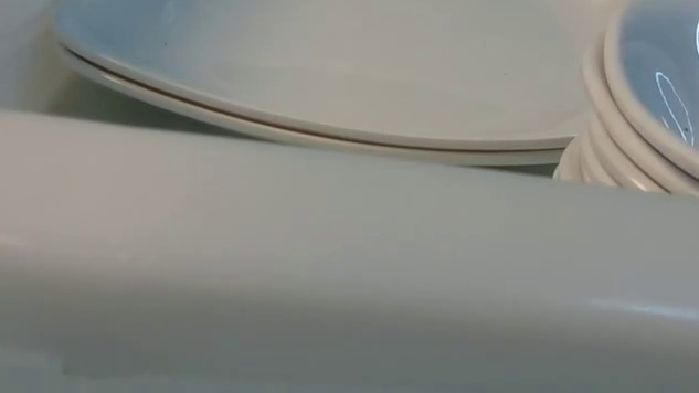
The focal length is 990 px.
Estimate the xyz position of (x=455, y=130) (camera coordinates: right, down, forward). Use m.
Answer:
(0.043, -0.027, 0.409)

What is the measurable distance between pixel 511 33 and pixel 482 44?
2.3 cm

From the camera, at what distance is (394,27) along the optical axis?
481 millimetres

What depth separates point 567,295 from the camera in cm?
12.6

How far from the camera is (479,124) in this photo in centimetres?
41.5

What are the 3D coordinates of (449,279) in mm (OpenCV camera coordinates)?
(13, 11, 127)

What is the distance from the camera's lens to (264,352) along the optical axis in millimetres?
135

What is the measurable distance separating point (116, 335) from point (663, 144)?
0.131 metres

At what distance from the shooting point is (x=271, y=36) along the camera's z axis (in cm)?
46.1

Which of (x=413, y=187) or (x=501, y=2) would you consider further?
(x=501, y=2)

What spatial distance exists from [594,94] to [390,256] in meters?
0.126

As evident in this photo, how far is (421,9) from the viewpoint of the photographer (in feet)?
1.634

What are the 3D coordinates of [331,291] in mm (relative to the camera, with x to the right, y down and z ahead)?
(-2, 12, 127)

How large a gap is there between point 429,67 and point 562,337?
0.336 meters

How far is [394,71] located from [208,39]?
0.271 ft

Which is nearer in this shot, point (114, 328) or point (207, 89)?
point (114, 328)

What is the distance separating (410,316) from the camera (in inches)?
4.97

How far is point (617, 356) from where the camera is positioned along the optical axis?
12.5cm

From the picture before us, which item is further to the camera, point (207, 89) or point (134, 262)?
point (207, 89)

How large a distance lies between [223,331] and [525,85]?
33.4cm

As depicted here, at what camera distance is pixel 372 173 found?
14.0 centimetres
